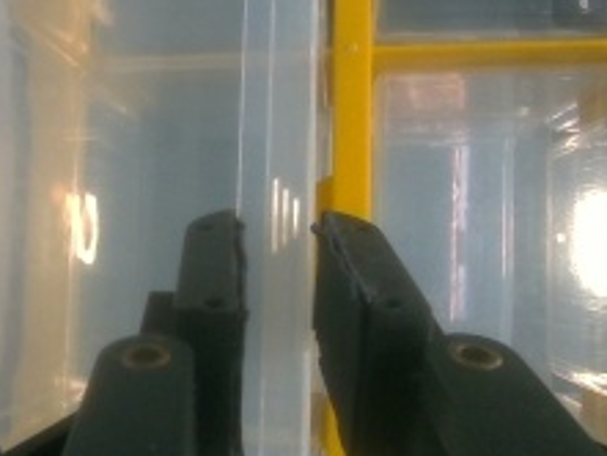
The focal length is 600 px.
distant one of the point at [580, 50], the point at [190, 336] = the point at [580, 50]
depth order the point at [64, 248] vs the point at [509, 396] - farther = the point at [64, 248]
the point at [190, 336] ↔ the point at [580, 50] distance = 6 inches
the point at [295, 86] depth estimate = 4 inches
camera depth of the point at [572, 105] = 8 inches
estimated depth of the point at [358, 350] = 3 inches
